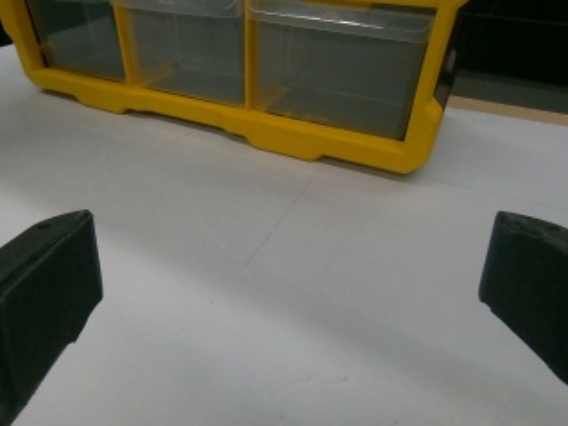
[request] Depth of the point at (339,299) from the viewer, in mm? Format: JSON
[reply] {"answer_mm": 191}
[request] which of the point at (189,265) and the point at (373,63) does the camera see from farther away
Format: JSON
[reply] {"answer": "point at (373,63)"}
[request] How long would a straight line from the point at (339,299) to the point at (189,265) be, in mm? Format: JSON
[reply] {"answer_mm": 79}
[request] what's the real distance the point at (416,306) to the point at (443,61)
Measure in mm. Format: JSON
[reply] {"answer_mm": 144}
[request] What is the distance between the camera and the point at (303,172), in mm? Format: JSON
[reply] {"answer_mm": 282}
[request] The point at (305,97) or the point at (416,306): which one is farther away from the camera? Format: JSON
[reply] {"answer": "point at (305,97)"}
